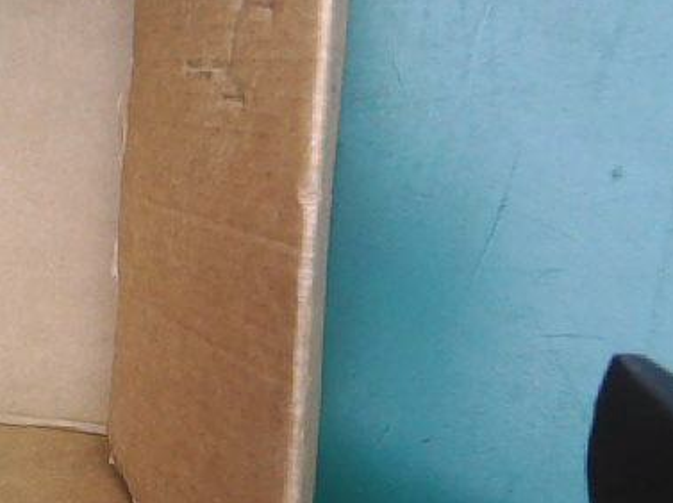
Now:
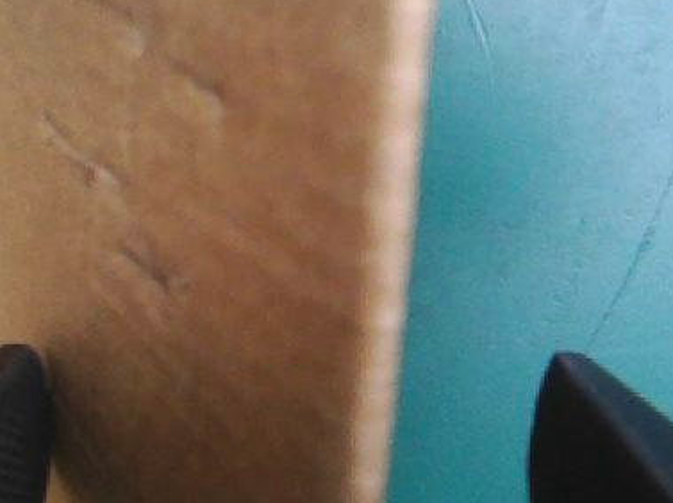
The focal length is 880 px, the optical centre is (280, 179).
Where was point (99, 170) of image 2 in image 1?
[213, 70]
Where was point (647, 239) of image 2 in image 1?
[503, 203]
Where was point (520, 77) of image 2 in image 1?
[426, 107]
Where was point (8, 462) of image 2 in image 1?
on the gripper
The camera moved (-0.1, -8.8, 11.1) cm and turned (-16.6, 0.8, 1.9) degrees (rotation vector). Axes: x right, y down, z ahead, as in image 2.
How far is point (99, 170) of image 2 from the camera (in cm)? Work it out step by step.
Match in image 1: (213, 70)
Lens distortion: small
Without the rotation = (213, 70) rotated by (16.6, -0.8, -1.9) degrees = (186, -204)
Parallax in y = -204 - 170 = -374 px
Pixels from centre = -204 - 179 = -383 px
Depth = (focal length * move down - pixels from centre * move ahead) / parallax = (880 * (-8.8) - (-383) * 11.1) / (-374) = (-7744 - (-4251.3)) / (-374) = -3492.7 / (-374) = 9.3 cm
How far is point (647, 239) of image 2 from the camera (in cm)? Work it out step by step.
Match in image 1: (503, 203)
Lens distortion: small
Without the rotation = (503, 203) rotated by (16.6, -0.8, -1.9) degrees = (494, -65)
Parallax in y = -65 - 239 = -304 px
Pixels from centre = -65 - 179 = -244 px
Depth = (focal length * move down - pixels from centre * move ahead) / parallax = (880 * (-8.8) - (-244) * 11.1) / (-304) = (-7744 - (-2708.4)) / (-304) = -5035.6 / (-304) = 16.6 cm
